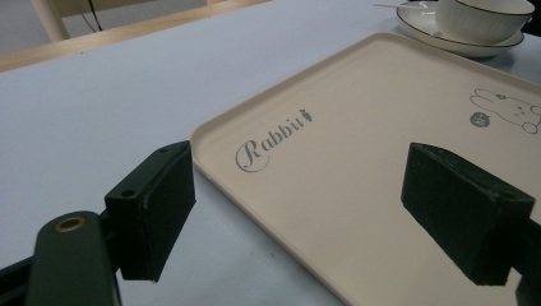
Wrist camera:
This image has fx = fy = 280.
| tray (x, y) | (x=364, y=147) |
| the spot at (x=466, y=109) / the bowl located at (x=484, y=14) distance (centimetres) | 14 |
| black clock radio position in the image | not visible |
